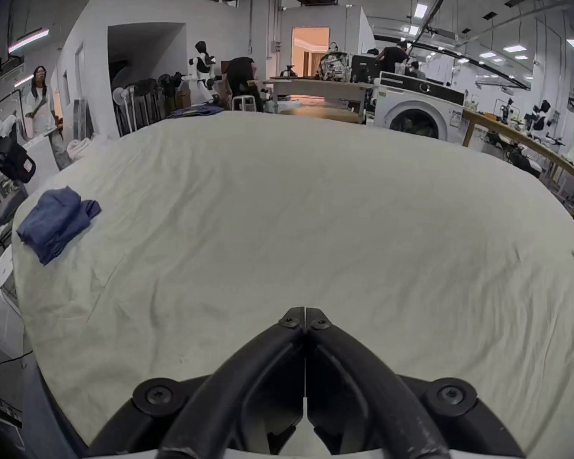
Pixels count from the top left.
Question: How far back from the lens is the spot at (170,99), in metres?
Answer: About 3.547 m

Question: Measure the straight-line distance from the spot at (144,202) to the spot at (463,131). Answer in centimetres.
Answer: About 172.7 cm

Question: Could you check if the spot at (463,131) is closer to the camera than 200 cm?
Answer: Yes

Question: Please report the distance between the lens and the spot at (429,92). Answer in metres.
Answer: About 0.901 m

